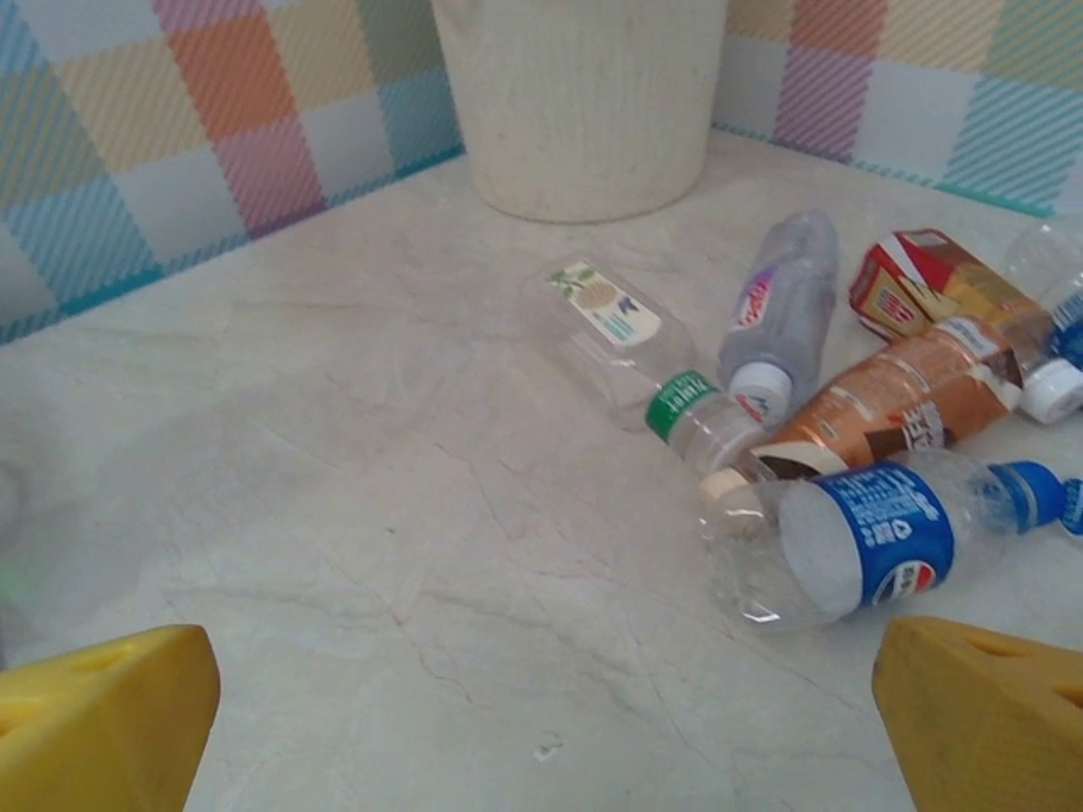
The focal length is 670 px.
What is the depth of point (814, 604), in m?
0.257
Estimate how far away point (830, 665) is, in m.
0.272
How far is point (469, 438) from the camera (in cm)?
39.1
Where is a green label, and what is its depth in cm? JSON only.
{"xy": [689, 388], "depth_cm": 34.1}
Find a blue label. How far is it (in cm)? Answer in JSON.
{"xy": [897, 516], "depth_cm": 25.7}
